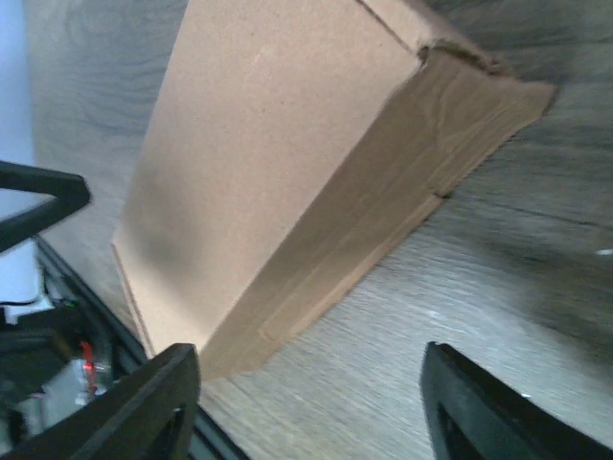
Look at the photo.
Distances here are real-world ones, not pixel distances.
How far from the spot at column 140, row 118 is the spot at column 451, row 250? Round it.

25 centimetres

Are the camera and the spot at column 451, row 250 less than 9 centimetres apart? Yes or no?

No

How far off is the spot at column 463, row 223 from the spot at column 229, row 371? Round it.

13 centimetres

